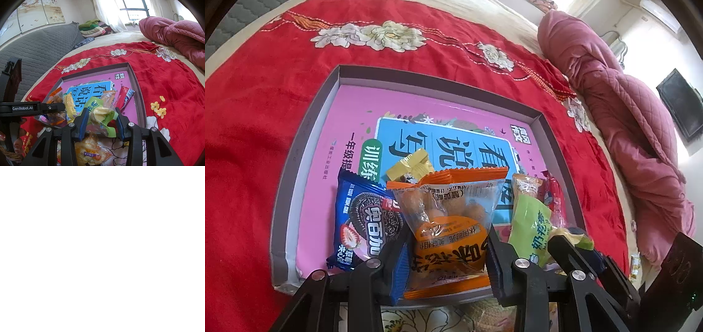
camera depth of the red packet located at (124, 98) (metres): 0.150
farther from viewpoint the tan packet located at (109, 95) vs the green packet located at (102, 114): tan packet
extra depth of the spot at pixel (138, 29) over the spot at pixel (136, 31) (metres): 0.802
the loose yellow snack packet located at (88, 151) depth from viewpoint (metres): 0.084
camera-to-spot at pixel (83, 142) distance (metres): 0.094
depth of the spot at pixel (101, 55) (metres): 0.417
